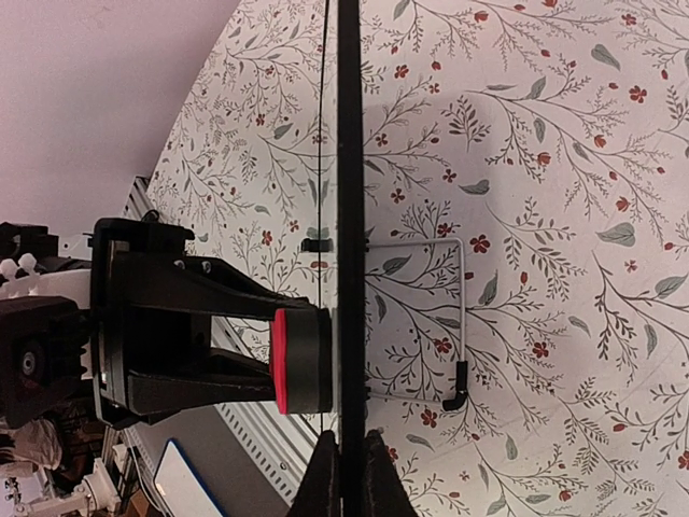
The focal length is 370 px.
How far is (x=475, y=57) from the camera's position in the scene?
0.31m

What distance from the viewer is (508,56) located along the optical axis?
28.8 cm

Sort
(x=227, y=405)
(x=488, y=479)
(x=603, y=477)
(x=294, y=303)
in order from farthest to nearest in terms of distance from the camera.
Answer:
(x=227, y=405), (x=488, y=479), (x=603, y=477), (x=294, y=303)

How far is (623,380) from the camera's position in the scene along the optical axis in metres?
0.23

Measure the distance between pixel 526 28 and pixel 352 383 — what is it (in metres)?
0.36

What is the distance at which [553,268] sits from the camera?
0.27 m

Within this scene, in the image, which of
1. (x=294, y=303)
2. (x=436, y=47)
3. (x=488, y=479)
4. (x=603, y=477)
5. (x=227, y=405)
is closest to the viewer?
(x=294, y=303)

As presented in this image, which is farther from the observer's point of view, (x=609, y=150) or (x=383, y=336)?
(x=383, y=336)

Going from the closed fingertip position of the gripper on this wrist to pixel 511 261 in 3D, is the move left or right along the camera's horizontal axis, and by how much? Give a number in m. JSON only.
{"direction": "right", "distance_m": 0.137}

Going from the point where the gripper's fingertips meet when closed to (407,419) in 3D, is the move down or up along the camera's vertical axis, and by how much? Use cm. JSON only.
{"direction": "down", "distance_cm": 10.6}

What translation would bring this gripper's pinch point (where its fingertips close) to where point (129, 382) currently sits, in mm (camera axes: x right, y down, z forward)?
(-95, 2, 39)

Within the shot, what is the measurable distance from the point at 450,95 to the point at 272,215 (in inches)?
9.72

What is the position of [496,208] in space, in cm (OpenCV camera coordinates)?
(12.9, -4.1, 29.6)

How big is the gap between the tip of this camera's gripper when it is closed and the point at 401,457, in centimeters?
28.7

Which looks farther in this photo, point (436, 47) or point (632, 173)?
point (436, 47)

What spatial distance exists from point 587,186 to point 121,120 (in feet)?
2.40

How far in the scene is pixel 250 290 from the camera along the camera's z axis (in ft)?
0.55

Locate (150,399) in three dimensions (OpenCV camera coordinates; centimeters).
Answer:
(-8.4, 6.1, 13.3)

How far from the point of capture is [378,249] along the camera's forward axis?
0.36 meters

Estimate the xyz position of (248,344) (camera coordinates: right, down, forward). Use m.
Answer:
(-0.127, 0.113, 0.456)

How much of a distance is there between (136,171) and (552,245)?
75.0cm

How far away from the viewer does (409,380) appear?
33.3 centimetres

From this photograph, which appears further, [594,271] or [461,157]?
[461,157]

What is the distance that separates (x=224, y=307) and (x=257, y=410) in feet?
1.19

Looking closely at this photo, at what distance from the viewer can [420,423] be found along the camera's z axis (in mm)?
324

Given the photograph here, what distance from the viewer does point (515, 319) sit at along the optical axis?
28.3cm

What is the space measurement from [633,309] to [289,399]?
0.27m
